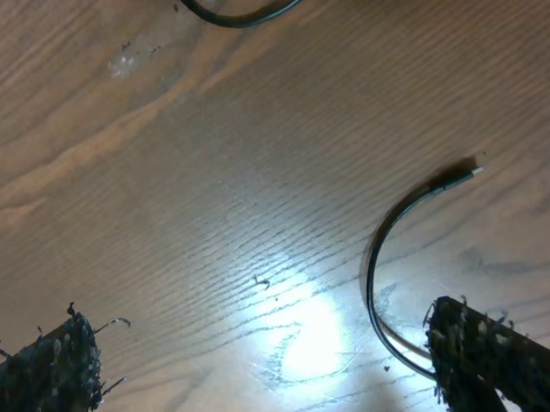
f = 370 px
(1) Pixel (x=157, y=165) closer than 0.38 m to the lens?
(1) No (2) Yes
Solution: (2)
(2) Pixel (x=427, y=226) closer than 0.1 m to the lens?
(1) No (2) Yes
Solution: (1)
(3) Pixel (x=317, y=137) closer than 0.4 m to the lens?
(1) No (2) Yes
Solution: (2)
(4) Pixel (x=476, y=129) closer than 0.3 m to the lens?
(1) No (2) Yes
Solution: (2)
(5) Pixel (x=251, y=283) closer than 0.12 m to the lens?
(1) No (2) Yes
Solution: (1)
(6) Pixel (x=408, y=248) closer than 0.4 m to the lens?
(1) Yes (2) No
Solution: (1)
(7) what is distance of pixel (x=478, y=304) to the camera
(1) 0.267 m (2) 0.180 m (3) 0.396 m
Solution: (1)
